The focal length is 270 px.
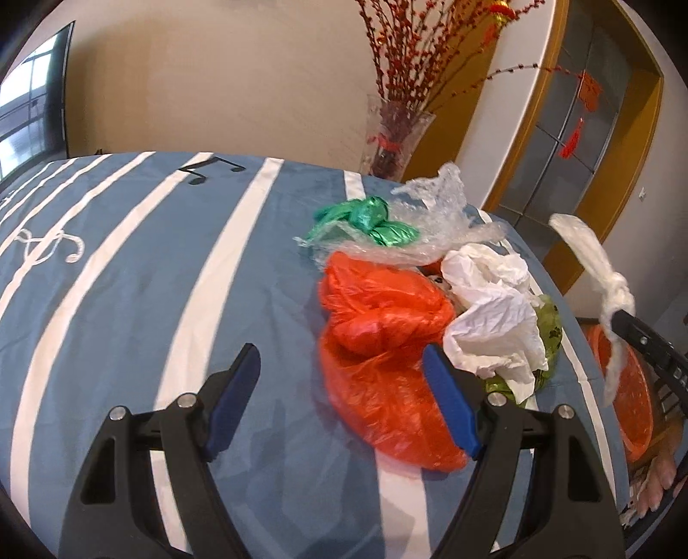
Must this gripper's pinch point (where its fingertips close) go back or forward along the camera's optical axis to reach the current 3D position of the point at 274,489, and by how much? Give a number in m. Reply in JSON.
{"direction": "back", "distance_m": 0.030}

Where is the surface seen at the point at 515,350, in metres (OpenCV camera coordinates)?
(0.111, 0.044, 0.138)

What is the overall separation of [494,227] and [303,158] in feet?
2.292

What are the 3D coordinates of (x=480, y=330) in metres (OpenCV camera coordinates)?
(0.076, 0.027, 0.129)

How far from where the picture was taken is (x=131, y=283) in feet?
0.543

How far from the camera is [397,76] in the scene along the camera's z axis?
13.35 inches

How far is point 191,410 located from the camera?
63mm

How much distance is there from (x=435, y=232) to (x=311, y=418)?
0.538 ft

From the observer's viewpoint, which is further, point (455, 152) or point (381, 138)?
point (455, 152)

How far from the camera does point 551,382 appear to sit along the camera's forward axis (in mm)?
190

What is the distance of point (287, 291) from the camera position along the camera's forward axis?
202 millimetres

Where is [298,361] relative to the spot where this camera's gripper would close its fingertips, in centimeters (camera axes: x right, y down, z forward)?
(-2.8, 1.7, 3.1)

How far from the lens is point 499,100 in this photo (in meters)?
0.596

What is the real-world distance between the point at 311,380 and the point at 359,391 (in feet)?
0.125

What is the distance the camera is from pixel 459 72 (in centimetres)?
53.6

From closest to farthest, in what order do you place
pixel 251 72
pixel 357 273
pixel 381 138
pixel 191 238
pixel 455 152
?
pixel 357 273 → pixel 191 238 → pixel 381 138 → pixel 251 72 → pixel 455 152

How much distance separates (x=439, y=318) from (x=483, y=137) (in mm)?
864

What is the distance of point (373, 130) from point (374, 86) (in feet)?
1.086

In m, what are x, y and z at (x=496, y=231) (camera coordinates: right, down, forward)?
(0.141, -0.045, 0.208)

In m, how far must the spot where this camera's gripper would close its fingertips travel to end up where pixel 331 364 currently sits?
0.018

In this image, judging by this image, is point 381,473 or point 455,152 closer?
point 381,473

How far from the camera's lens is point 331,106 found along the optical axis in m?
0.649

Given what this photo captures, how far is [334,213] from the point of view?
0.235 meters

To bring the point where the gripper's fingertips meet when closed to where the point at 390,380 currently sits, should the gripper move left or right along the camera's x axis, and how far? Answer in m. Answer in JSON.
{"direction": "right", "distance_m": 0.026}

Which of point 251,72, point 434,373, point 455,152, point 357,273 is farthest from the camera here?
point 455,152

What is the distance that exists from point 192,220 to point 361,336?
21.5 centimetres

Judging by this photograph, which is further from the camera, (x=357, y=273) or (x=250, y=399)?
(x=357, y=273)
